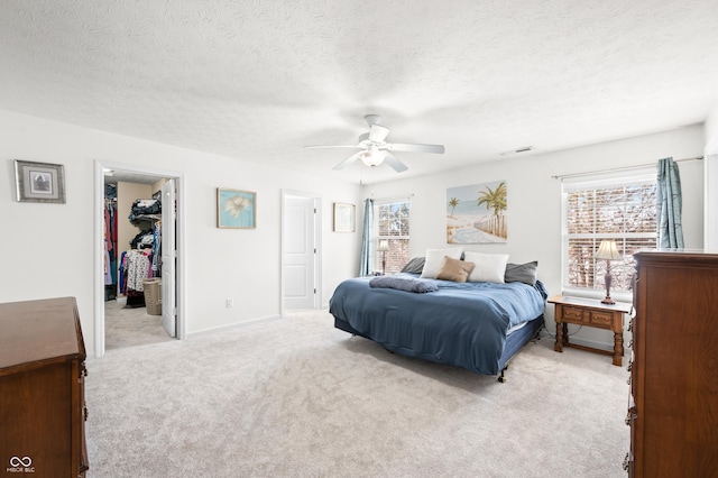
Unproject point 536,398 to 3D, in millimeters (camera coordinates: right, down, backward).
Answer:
(1381, 1241, -2379)

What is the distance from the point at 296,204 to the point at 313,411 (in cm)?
389

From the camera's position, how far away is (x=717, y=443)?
3.45 ft

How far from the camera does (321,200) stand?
5508mm

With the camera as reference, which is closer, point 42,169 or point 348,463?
point 348,463

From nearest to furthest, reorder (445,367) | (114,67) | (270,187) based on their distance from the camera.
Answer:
(114,67)
(445,367)
(270,187)

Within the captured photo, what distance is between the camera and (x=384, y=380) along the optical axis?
2.69 meters

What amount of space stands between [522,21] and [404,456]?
2.46 meters

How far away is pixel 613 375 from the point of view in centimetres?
281

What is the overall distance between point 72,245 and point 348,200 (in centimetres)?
406

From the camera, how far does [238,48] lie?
6.03 ft

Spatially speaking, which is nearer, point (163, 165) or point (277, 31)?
point (277, 31)

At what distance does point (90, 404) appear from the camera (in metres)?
2.28

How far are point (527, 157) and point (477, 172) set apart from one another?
2.29 ft

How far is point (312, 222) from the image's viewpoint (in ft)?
18.2

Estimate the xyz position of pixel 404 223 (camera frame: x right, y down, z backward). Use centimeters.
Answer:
(84, -28, -566)

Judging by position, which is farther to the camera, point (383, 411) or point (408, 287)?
point (408, 287)

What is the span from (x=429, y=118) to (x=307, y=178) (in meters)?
2.84

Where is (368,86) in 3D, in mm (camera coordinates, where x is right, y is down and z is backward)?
(71, -1128, -2273)

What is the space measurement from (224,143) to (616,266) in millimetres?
4822

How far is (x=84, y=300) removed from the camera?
3.13 metres

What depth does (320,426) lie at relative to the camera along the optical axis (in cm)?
203

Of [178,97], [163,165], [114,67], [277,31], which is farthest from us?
[163,165]
